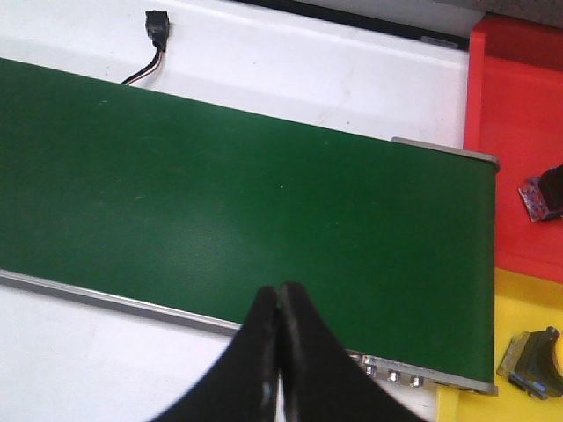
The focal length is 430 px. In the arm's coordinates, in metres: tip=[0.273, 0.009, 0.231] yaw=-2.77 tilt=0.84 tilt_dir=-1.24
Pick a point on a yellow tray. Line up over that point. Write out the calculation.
Yellow tray: at (529, 302)
Going straight down, the gripper lands at: (278, 378)
Error right in the picture ≈ 0.194 m
Error up in the picture ≈ 0.058 m
Picture right, in the arm's axes = (cos(yaw), sin(yaw)) = (cos(-2.77), sin(-2.77)) = (-0.932, -0.363)
Picture up, in the arm's axes = (-sin(yaw), cos(yaw)) = (0.363, -0.932)
Move = error right * picture right + error up * picture up = 0.194 * (-0.932, -0.363) + 0.058 * (0.363, -0.932) = (-0.160, -0.124) m
Target = tip + move = (0.273, 0.009) + (-0.160, -0.124) = (0.113, -0.115) m
Length of the move = sqrt((-0.160)^2 + (-0.124)^2) = 0.202 m
Lined up before the move (within 0.02 m)? 0.202 >= 0.02, so no
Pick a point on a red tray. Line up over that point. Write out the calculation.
Red tray: at (515, 96)
Going straight down, the gripper lands at: (278, 378)
Error right in the picture ≈ 0.232 m
Error up in the picture ≈ 0.255 m
Picture right, in the arm's axes = (cos(yaw), sin(yaw)) = (cos(-2.77), sin(-2.77)) = (-0.932, -0.363)
Picture up, in the arm's axes = (-sin(yaw), cos(yaw)) = (0.363, -0.932)
Move = error right * picture right + error up * picture up = 0.232 * (-0.932, -0.363) + 0.255 * (0.363, -0.932) = (-0.124, -0.322) m
Target = tip + move = (0.273, 0.009) + (-0.124, -0.322) = (0.149, -0.313) m
Length of the move = sqrt((-0.124)^2 + (-0.322)^2) = 0.345 m
Lined up before the move (within 0.02 m)? 0.345 >= 0.02, so no
